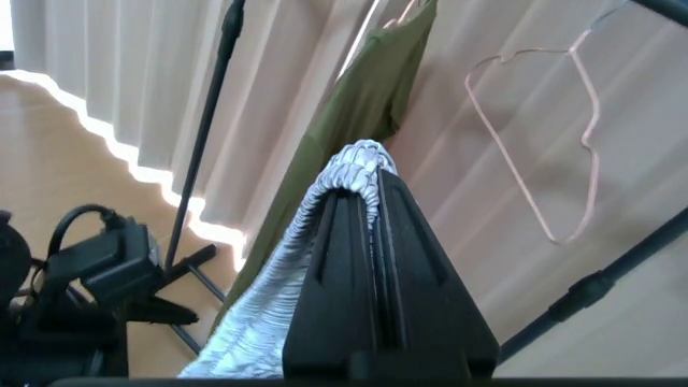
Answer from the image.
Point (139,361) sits 846 millimetres from the camera.
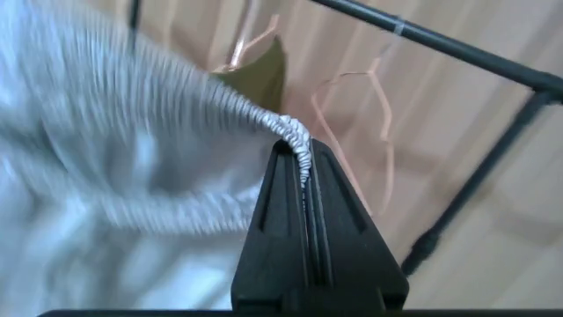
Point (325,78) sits 734 millimetres from the camera.
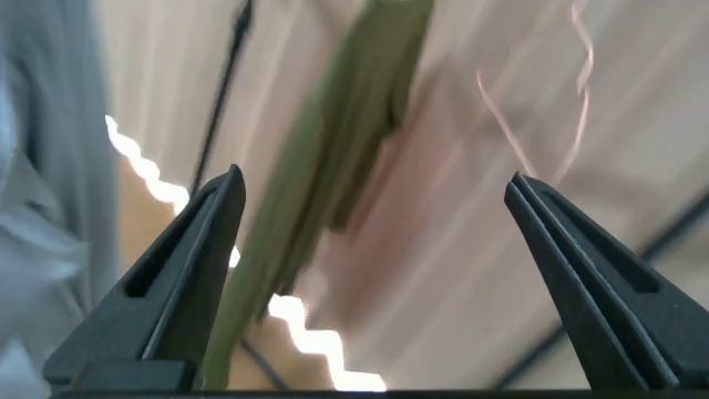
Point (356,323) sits 1065 millimetres from the camera.
